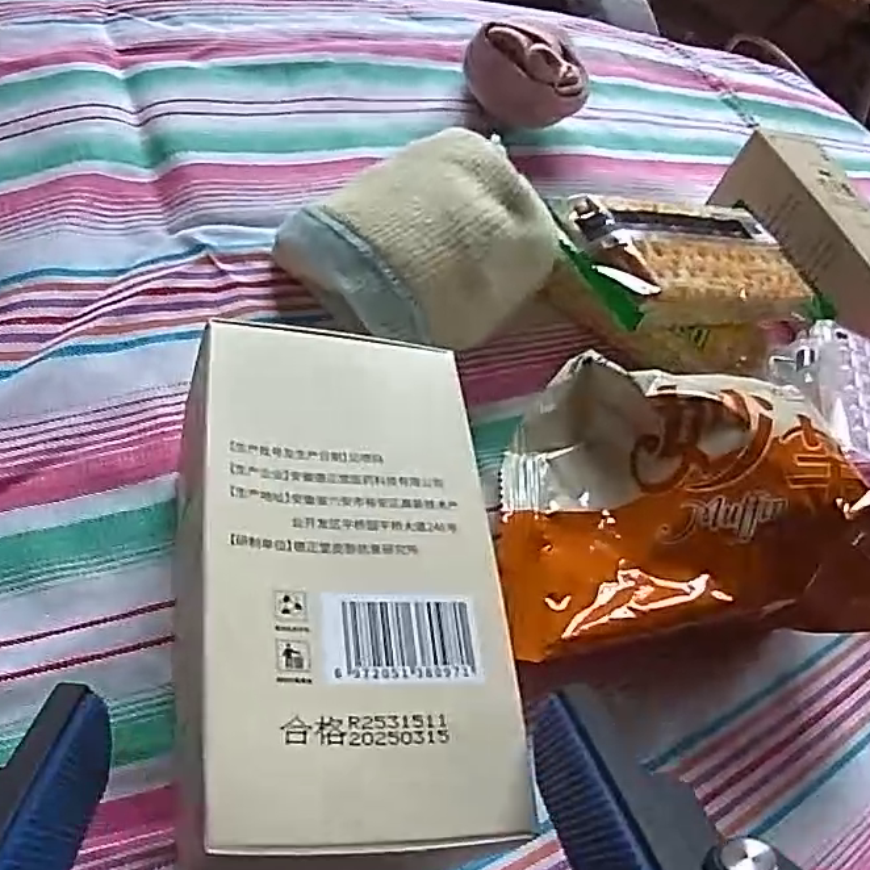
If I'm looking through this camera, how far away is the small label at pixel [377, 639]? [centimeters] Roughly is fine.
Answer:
approx. 12 centimeters
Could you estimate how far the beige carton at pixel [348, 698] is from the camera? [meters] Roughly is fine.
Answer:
approx. 0.12 meters
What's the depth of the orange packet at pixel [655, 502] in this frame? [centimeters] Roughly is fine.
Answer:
approx. 18 centimeters
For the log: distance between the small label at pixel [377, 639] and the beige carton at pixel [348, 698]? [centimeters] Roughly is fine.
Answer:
approx. 1 centimeter
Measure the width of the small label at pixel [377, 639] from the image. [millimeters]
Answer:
approx. 14 millimeters
